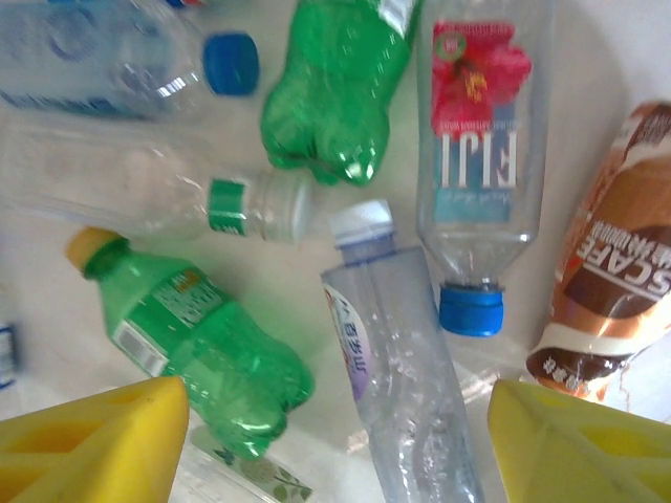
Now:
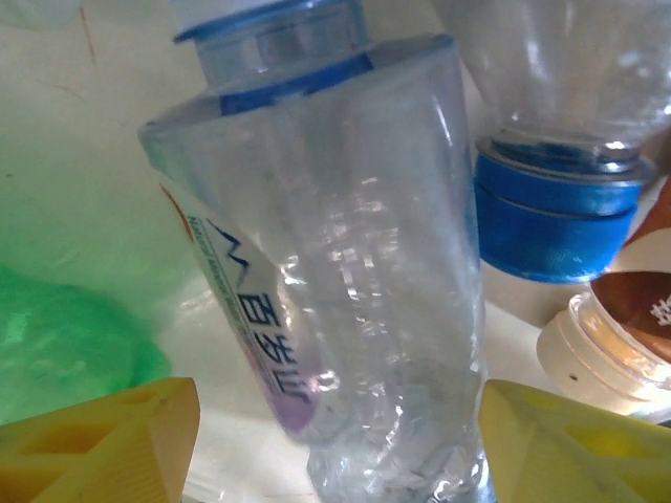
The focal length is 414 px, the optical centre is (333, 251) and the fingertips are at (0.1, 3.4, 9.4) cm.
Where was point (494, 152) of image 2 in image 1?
[445, 286]
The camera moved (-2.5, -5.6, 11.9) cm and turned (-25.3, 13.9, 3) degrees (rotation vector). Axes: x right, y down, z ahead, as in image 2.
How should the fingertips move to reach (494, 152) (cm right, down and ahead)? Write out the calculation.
In image 1: (445, 286)
Lens distortion: small
With the camera's turn undone = (445, 286) rotated by (25.3, -13.9, -3) degrees = (341, 94)
Parallax in x = 341 - 494 = -153 px
Pixels from centre = 341 - 333 = 8 px
Depth = (focal length × move right - pixels from centre × move ahead) / parallax = (414 × (-2.5) - 8 × 11.9) / (-153) = (-1035 - 95.2) / (-153) = -1130.2 / (-153) = 7.4 cm
Right of the camera = (x - centre x) × depth / focal length = (494 - 333) × 7.4 / 414 = 2.9 cm
Down from the camera = (y - centre y) × depth / focal length = (152 - 251) × 7.4 / 414 = -1.8 cm
Offset = (right, down, depth) - fingertips = (2.9, -1.8, 7.4) - (0.1, 3.4, 9.4) = (2.8, -5.2, -2.0) cm
If I closed now, would that point be between the fingertips? no
